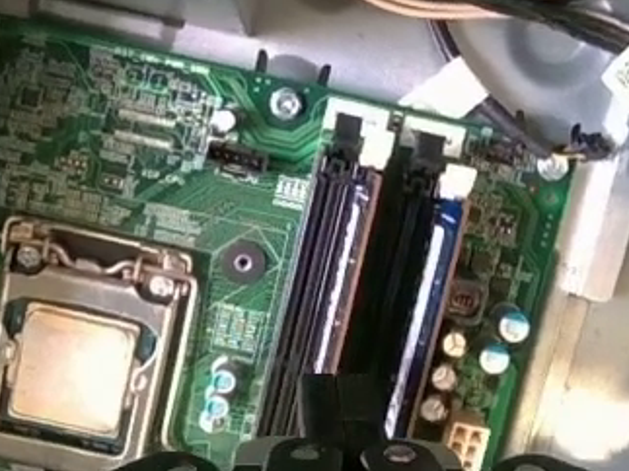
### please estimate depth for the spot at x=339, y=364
The spot at x=339, y=364 appears at a camera distance of 20.0 cm.

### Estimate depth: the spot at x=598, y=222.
In camera coordinates, the spot at x=598, y=222 has a depth of 21.6 cm.

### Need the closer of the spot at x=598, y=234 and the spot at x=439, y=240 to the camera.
Of the two, the spot at x=598, y=234 and the spot at x=439, y=240, the one nearest the camera is the spot at x=439, y=240.

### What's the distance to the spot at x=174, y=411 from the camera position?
In this image, the depth of the spot at x=174, y=411 is roughly 21.2 cm.

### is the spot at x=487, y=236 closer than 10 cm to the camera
No.

